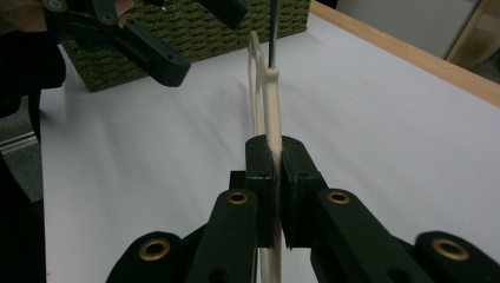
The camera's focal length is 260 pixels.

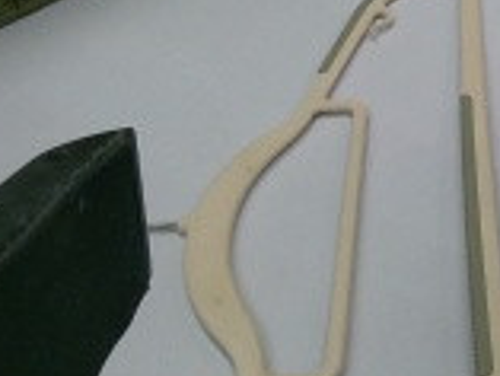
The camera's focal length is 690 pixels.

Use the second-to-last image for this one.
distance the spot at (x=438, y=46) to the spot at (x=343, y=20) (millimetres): 1039
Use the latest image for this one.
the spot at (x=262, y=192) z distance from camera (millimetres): 311
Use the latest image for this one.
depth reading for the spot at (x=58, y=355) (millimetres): 79
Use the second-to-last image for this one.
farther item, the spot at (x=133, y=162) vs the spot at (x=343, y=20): spot at (x=343, y=20)
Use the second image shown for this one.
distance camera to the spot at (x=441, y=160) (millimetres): 298
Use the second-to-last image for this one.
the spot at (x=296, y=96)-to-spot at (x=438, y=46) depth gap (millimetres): 911
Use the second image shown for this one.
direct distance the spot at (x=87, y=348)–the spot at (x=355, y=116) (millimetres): 261
